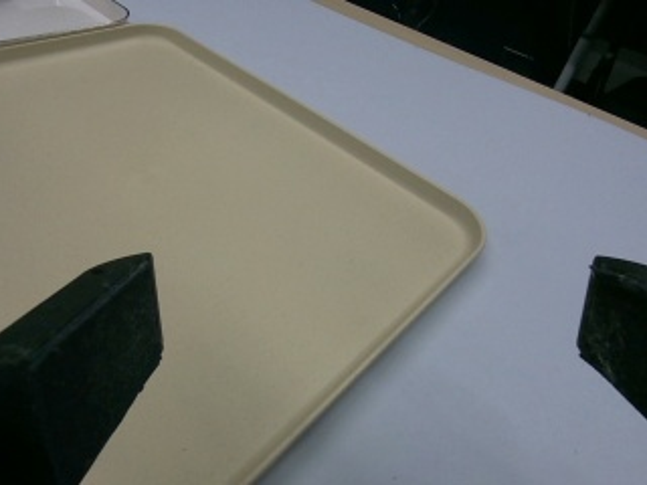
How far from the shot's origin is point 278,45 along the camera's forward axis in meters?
0.45

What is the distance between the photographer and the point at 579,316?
24.3 centimetres

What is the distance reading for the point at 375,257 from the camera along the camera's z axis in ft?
0.83

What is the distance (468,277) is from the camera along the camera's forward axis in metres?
0.25

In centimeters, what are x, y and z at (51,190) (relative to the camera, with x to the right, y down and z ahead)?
(-16.0, -3.0, 25.9)

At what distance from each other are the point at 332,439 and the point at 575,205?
0.25m

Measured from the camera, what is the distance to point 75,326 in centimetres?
6.6

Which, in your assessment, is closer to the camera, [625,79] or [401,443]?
[401,443]

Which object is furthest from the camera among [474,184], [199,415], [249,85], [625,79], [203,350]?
[625,79]

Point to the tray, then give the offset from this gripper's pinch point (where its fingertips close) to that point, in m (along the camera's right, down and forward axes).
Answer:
(154, 192), offset (-0.113, -0.039, 0.156)

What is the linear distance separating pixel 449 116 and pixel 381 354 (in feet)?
0.84

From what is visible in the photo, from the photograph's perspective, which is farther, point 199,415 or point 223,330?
point 223,330

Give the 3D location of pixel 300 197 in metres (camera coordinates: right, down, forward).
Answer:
(-0.015, -0.029, 0.282)

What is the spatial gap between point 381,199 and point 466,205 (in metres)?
0.05

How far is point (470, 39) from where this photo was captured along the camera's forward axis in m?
1.88

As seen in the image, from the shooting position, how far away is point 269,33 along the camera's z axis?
1.533ft

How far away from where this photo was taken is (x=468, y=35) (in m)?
1.87
